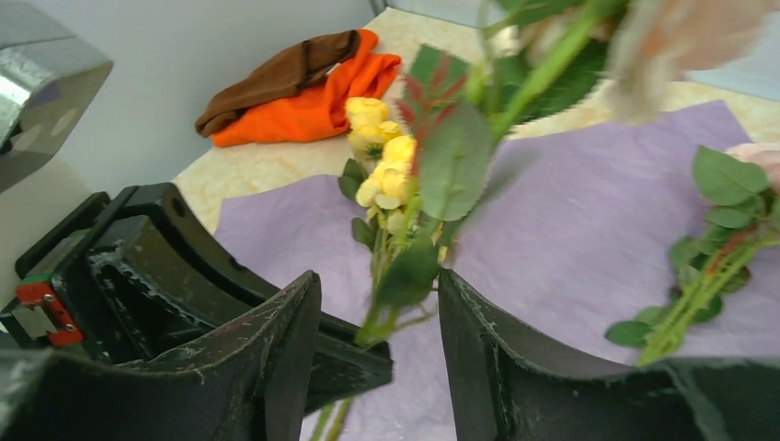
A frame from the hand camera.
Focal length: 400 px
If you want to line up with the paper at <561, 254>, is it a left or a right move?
right
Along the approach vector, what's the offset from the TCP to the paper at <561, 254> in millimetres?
114
